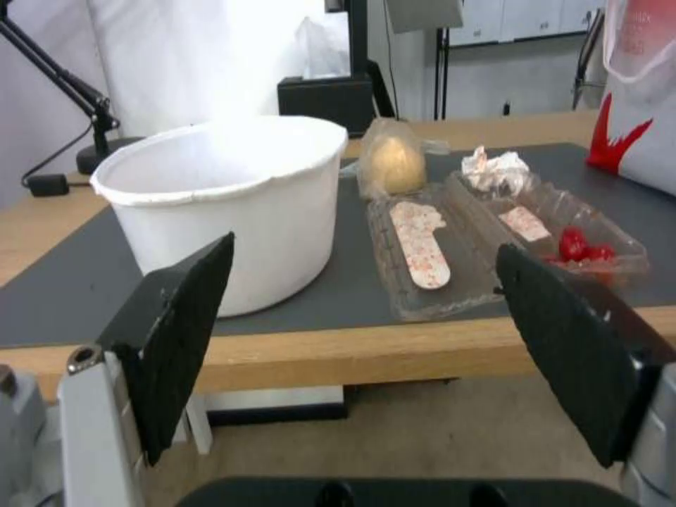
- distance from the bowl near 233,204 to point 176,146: 194 mm.
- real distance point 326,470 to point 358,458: 107 mm.
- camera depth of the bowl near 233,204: 247 mm.
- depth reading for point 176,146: 392 mm.
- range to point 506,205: 413 mm.
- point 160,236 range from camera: 260 mm.
